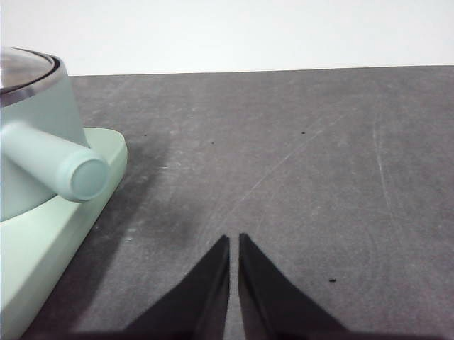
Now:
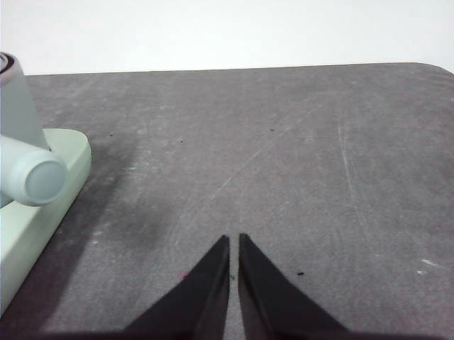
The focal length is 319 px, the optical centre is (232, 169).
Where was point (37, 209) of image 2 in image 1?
[78, 204]
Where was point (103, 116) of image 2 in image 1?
[137, 116]
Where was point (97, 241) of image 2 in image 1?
[131, 238]
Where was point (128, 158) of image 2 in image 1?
[161, 158]
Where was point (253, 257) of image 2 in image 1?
on the gripper
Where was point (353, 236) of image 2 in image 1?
[388, 244]
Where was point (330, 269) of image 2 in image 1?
[363, 277]
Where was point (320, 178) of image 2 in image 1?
[353, 184]
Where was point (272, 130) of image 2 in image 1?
[303, 133]
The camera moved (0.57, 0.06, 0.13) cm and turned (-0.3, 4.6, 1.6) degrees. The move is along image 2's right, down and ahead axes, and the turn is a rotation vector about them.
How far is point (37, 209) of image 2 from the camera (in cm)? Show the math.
In image 1: (78, 204)
Lens distortion: small
Without the rotation = (78, 204) rotated by (0.3, -4.6, -1.6) degrees = (46, 209)
Disparity in x = 46 - 37 = 9 px, too small to triangulate
Depth ≈ 23.5 cm
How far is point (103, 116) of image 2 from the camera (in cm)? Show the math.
In image 1: (137, 116)
Lens distortion: small
Without the rotation = (137, 116) rotated by (0.3, -4.6, -1.6) degrees = (107, 116)
Disparity in x = 107 - 103 = 4 px, too small to triangulate
Depth ≈ 49.5 cm
